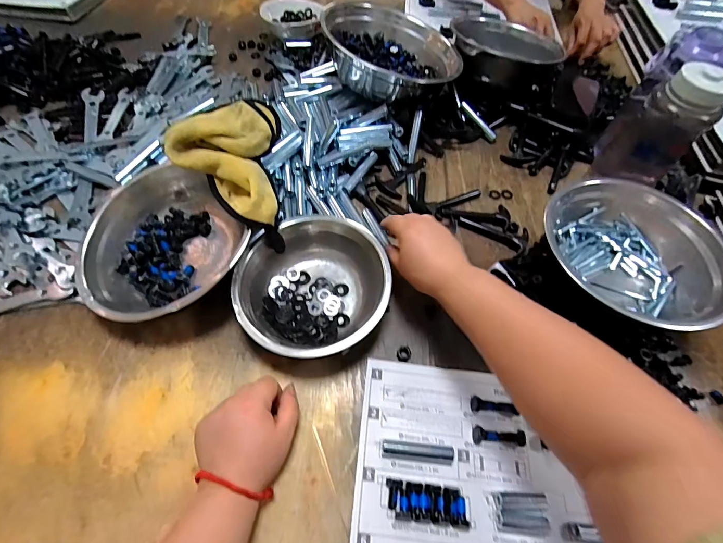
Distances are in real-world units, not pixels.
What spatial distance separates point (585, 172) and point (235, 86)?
659 mm

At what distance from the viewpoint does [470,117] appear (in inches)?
26.77

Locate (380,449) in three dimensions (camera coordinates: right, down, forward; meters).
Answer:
(0.020, 0.189, 0.397)

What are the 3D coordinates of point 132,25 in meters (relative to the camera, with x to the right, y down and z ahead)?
(-0.534, -0.572, 0.837)

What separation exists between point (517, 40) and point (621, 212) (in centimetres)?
44.7

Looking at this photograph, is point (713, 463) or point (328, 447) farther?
point (328, 447)

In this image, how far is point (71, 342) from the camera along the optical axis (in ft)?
1.46

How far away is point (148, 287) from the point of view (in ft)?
1.55

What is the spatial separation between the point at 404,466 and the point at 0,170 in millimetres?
704

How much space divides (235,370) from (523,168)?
1.867 feet

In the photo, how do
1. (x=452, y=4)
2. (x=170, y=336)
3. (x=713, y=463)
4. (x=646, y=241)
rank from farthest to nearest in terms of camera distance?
(x=452, y=4), (x=646, y=241), (x=170, y=336), (x=713, y=463)

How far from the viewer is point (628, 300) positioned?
1.518 ft

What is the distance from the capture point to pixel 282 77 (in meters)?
0.74

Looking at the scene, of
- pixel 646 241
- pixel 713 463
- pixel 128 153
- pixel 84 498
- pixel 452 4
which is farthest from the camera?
pixel 452 4

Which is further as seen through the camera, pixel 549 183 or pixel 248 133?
pixel 549 183

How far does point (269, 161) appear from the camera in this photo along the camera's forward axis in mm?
576

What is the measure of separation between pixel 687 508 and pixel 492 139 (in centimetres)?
60.0

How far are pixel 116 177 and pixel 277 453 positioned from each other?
46.7 centimetres

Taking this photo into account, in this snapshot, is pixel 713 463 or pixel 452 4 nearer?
pixel 713 463

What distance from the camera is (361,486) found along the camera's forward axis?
37.9cm

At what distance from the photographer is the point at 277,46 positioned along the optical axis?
2.579 ft

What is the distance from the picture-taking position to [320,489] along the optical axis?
0.38 metres

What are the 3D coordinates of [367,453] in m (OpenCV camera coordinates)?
(0.006, 0.192, 0.395)
